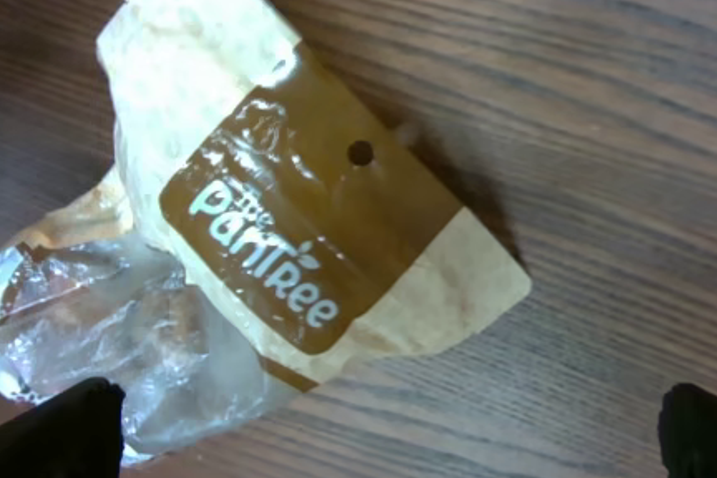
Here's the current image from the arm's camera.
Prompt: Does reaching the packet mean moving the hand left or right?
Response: left

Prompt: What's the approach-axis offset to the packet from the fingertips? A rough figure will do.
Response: 7 cm

